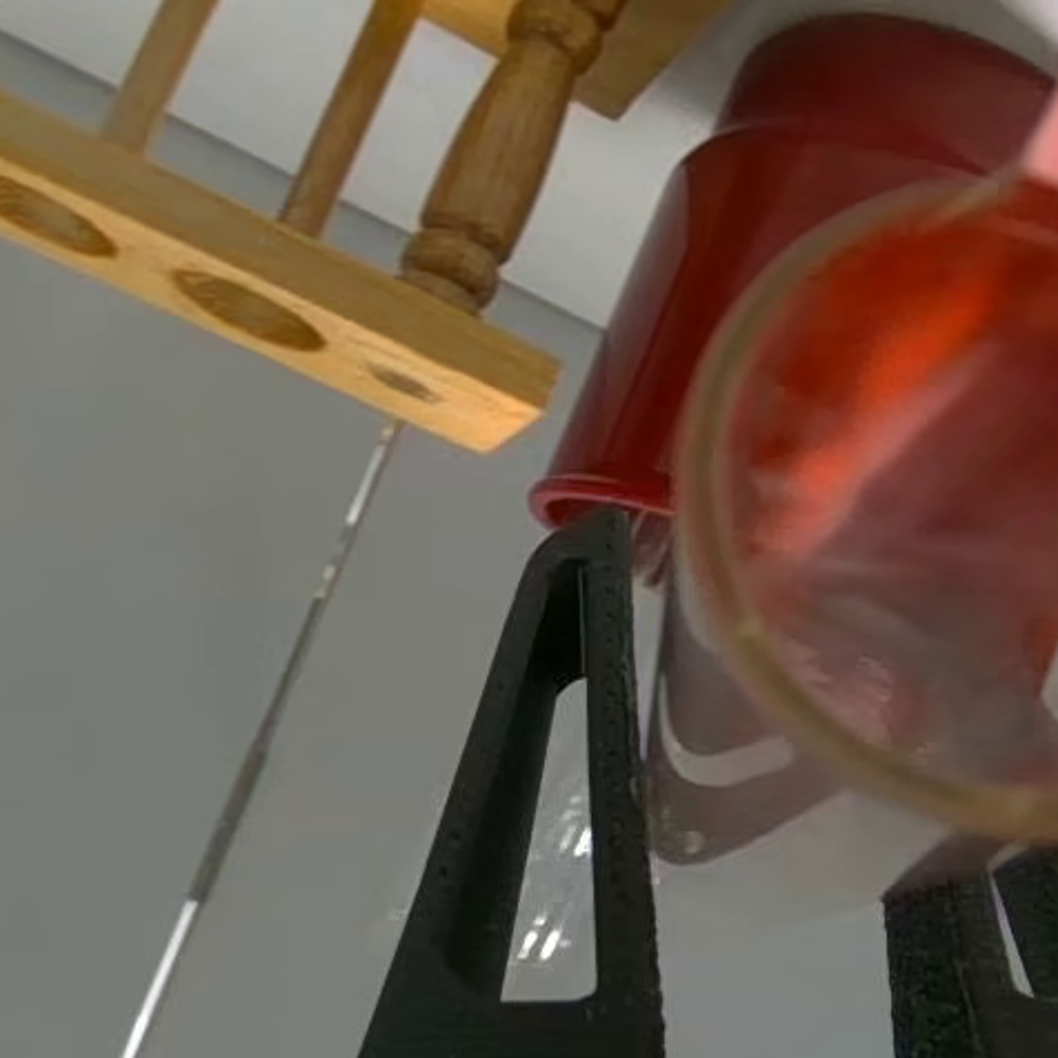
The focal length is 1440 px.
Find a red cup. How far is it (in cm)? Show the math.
Position in the image: (874, 103)
Edge pixels: (534, 507), (950, 29)
Apparent size = √((950 - 534)² + (507 - 29)²) = 634 px
Real size ≈ 9.9 cm
Distance = focal length × real size / apparent size = 1440 × 9.9 / 634 = 22.5 cm
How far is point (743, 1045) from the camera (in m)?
0.45
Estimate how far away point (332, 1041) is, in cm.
41.0
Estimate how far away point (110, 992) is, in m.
0.39
